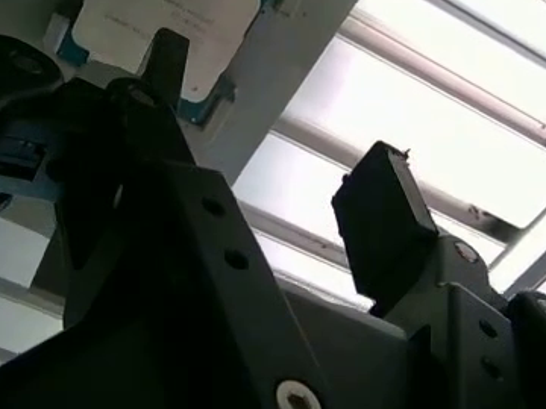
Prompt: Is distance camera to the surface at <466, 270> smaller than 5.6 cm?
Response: No

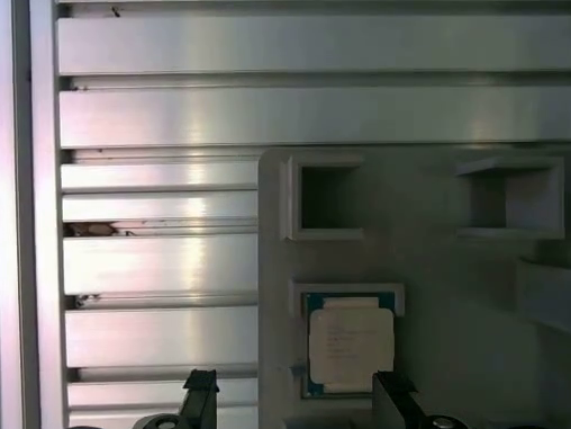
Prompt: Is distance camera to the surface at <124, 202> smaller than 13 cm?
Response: No

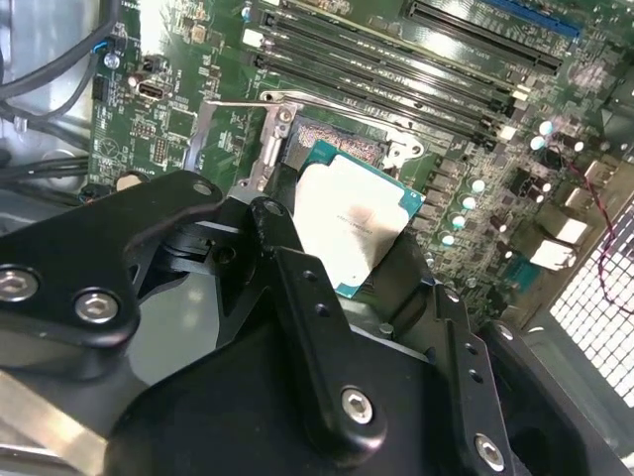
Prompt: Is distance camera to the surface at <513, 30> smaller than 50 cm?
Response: Yes

